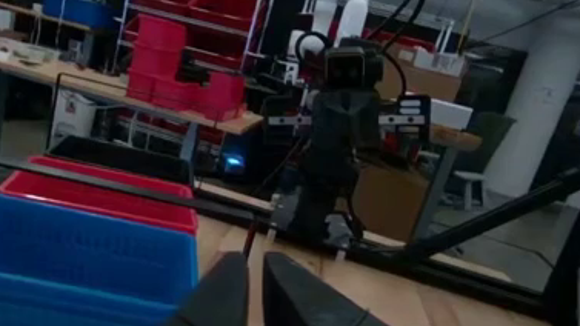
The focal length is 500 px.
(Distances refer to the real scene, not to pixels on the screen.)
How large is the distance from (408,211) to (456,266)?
1.693 meters

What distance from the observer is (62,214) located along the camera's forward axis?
13.17 inches

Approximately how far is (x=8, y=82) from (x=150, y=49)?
105.4cm

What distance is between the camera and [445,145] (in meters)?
2.329

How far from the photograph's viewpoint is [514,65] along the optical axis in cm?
519.3

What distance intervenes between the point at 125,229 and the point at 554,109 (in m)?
5.562

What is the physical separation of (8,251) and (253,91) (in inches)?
118.92

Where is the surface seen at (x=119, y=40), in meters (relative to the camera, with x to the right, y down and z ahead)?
(-1.292, -0.925, 3.666)

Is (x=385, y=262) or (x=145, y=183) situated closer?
(x=145, y=183)

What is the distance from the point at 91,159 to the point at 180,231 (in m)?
0.263

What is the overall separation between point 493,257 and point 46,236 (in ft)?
13.855

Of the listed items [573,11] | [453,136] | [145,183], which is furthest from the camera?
[573,11]

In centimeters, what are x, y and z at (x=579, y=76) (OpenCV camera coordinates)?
(272.3, -81.7, 524.5)

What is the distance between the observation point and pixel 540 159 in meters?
5.267

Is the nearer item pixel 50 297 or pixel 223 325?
pixel 223 325

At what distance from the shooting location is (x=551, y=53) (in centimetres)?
516.2

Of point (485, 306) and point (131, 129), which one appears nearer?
point (485, 306)

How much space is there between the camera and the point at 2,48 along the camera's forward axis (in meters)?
2.569

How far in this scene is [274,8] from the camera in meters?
4.269

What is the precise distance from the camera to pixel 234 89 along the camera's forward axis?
7.735ft

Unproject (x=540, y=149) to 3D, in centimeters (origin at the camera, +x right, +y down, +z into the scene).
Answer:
(239.6, -11.4, 523.5)

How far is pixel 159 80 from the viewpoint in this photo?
2196 mm

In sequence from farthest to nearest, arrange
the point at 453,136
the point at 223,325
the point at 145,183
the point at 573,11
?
the point at 573,11, the point at 453,136, the point at 145,183, the point at 223,325
